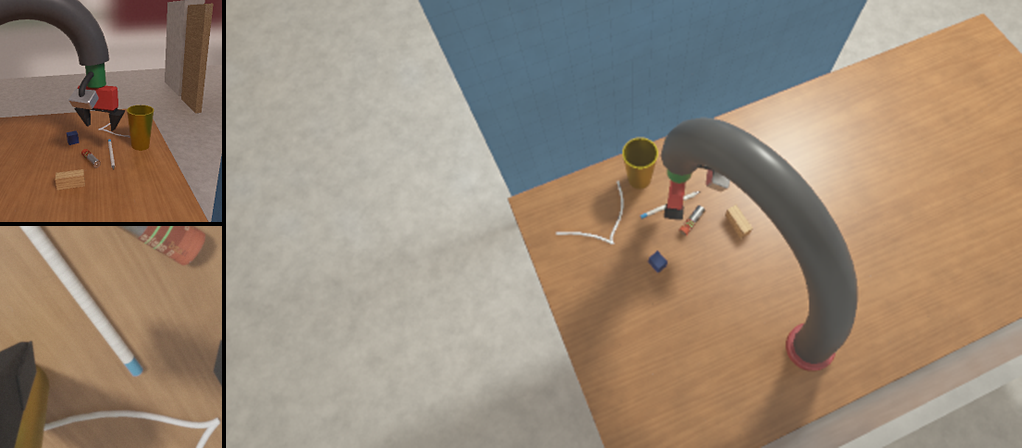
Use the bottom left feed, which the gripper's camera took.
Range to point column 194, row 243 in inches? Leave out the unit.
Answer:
6.0
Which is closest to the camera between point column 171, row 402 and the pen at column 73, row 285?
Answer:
pen at column 73, row 285
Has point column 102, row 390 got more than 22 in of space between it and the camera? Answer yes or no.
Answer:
no
